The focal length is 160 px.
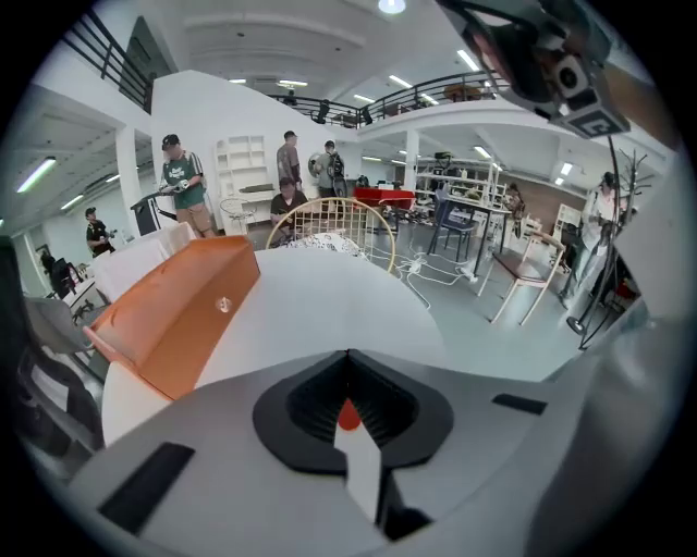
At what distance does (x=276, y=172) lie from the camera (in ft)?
9.170

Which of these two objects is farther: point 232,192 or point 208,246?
point 232,192

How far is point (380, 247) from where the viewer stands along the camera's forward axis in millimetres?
2258

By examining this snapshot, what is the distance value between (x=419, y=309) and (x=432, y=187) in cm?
464.9

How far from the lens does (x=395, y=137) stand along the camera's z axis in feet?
12.982

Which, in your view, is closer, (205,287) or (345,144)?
(205,287)

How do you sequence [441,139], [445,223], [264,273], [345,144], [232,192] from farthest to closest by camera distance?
1. [345,144]
2. [441,139]
3. [232,192]
4. [445,223]
5. [264,273]

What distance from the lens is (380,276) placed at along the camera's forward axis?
30.8 centimetres

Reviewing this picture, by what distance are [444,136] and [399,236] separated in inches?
139.45

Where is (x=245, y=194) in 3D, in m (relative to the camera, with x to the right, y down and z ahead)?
(-1.758, -1.415, 2.466)

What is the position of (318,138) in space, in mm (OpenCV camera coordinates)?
(-591, -3001, 2991)

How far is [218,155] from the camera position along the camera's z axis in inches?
82.26

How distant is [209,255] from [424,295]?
141.3 cm

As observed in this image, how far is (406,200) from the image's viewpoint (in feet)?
8.023

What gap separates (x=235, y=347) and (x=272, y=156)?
12.006ft

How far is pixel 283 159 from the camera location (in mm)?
2059

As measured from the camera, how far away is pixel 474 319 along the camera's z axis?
1023mm

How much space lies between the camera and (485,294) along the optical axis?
4.128ft

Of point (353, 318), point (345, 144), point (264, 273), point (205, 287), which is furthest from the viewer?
point (345, 144)

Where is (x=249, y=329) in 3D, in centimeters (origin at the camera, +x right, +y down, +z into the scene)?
(-12.6, 7.3, 19.4)

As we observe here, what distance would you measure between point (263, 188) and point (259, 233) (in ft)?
2.705

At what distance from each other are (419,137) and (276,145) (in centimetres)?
379.9

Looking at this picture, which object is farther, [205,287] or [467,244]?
[467,244]
